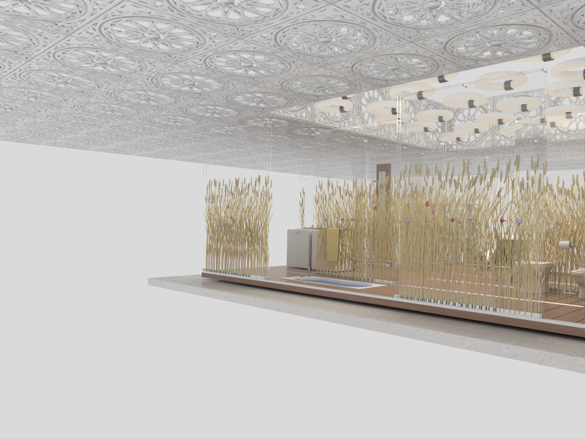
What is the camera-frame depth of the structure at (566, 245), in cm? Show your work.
Edges: (558, 244), (576, 246)
Actual span across the line of sight ≈ 26.7 cm
Span in pixels = √((576 - 558)² + (246 - 244)²) = 18 px
Focal length ≈ 510 px
Distance = focal length × actual span / span in pixels = 510 × 26.7 / 18 = 756.5 cm
